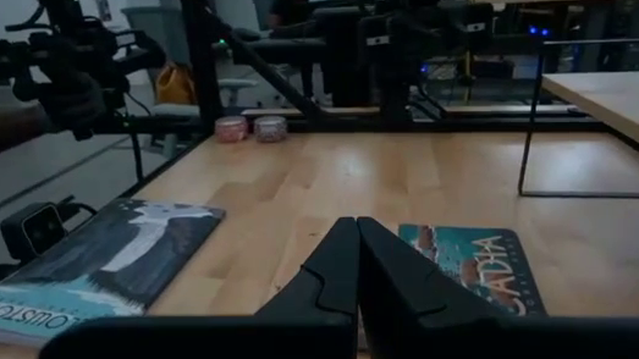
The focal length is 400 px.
Please verify whether the lens is less than 80 centimeters from the surface at (495, 163).
Answer:
Yes
What's the distance to the surface at (505, 228) from the camera position? Tell me briefly.
Answer:
About 39 centimeters from the camera.
Is the surface at (510, 189) or is the surface at (483, 230) the farther one from the camera? Tell me briefly.
Answer:
The surface at (510, 189) is farther.
is the surface at (596, 205) more distant from the lens than the surface at (516, 274)
Answer:
Yes
I need the actual distance from the surface at (516, 274) to the surface at (158, 243), not the on-screen one. Tell me briefly.
Answer:
About 35 centimeters.
What's the as-the-crow-flies distance from the surface at (495, 163) to the surface at (483, 230)? Tell me briefly.
Answer:
Approximately 22 centimeters.
how far the surface at (505, 228) from the surface at (596, 205)
Tell me briefly.
Answer:
Roughly 15 centimeters.
